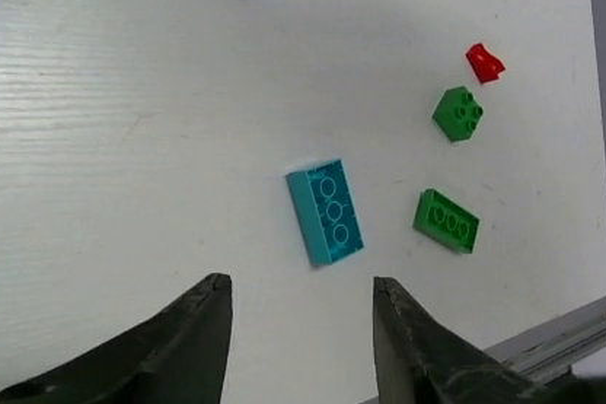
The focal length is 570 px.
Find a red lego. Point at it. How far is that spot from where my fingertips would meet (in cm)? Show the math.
Where the fingertips would meet: at (300, 288), depth ≈ 14.9 cm
Red lego: at (485, 64), depth ≈ 50.1 cm
Forward = object depth - fingertip depth = 50.1 - 14.9 = 35.2 cm
Right of the fingertips ≈ 15.0 cm
Down from the fingertips ≈ -15.7 cm
Straight-line distance = √(forward² + right² + down²) = √(35.2² + 15.0² + (-15.7)²) = 41.4 cm
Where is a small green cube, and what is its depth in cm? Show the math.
Pixel: (456, 115)
Edge pixels: (443, 95), (473, 133)
Apparent size = √((473 - 443)² + (133 - 95)²) = 48 px
Actual size ≈ 4.0 cm
Distance from the camera = focal length · actual size / apparent size = 570 · 4.0 / 48 = 47.5 cm
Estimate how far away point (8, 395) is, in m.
0.076
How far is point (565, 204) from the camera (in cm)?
60.1
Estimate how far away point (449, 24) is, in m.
0.487
